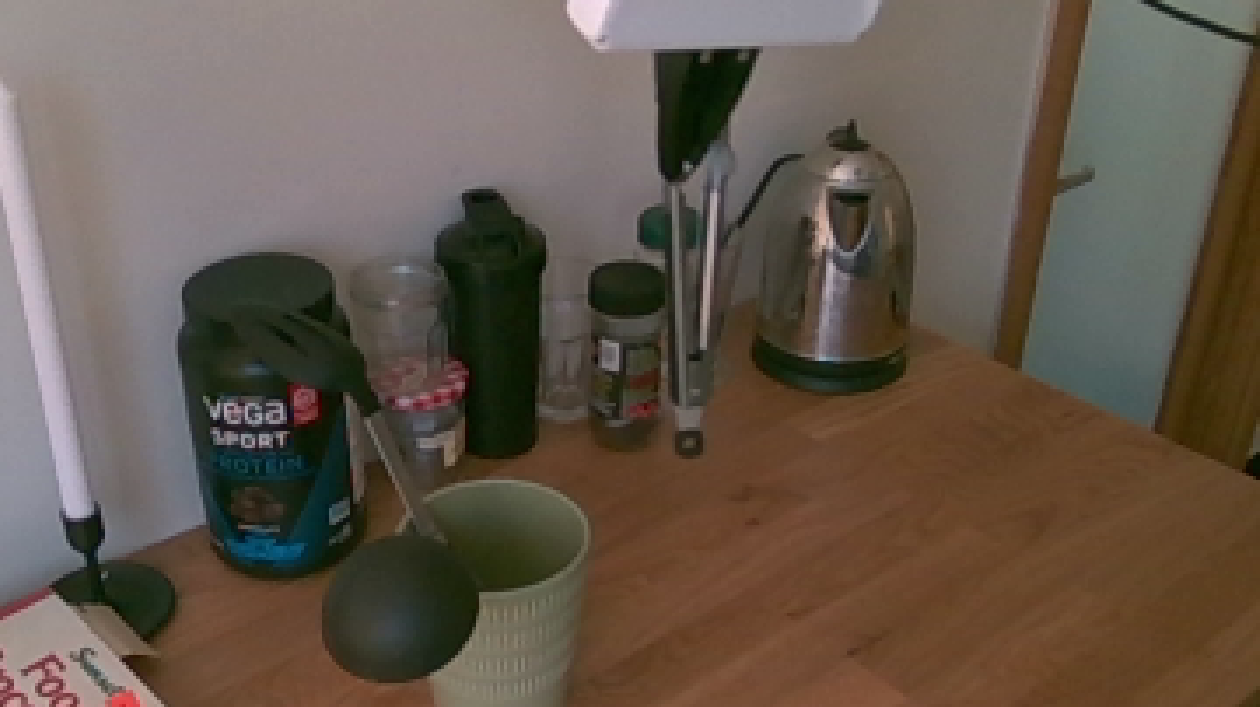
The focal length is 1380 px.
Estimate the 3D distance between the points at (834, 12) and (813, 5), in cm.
1.8
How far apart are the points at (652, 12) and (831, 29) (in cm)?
13.2
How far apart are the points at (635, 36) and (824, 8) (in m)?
0.127
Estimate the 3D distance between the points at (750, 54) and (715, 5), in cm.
5.8
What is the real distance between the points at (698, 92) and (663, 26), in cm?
6.8
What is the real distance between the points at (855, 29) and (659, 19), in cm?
14.4
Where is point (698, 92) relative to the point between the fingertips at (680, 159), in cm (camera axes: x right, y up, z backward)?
0.4, 3.1, 5.1
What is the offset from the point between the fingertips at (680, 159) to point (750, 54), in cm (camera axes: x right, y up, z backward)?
3.5, 5.3, 5.5
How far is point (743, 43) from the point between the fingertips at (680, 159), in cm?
9.0
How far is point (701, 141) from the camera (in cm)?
85.7
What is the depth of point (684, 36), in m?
0.781
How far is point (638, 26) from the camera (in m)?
0.761
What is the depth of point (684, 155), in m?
0.859
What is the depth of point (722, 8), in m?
0.778
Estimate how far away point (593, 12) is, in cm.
75.8
